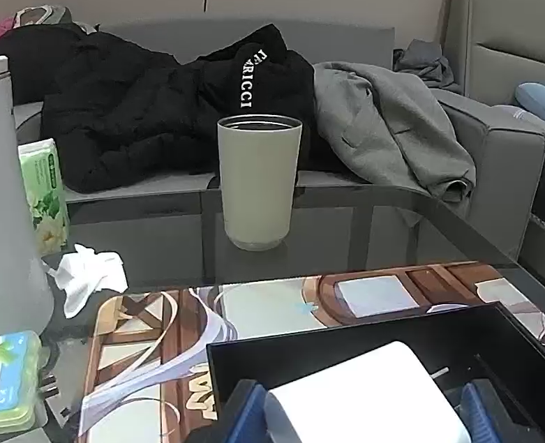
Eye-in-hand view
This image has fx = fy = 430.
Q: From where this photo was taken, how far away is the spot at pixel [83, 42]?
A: 1003 mm
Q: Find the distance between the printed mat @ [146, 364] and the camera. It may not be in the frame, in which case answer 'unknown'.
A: 290 mm
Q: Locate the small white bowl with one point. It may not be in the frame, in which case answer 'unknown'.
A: unknown
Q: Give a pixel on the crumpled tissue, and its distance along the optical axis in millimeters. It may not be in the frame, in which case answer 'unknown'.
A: [86, 276], 372 mm
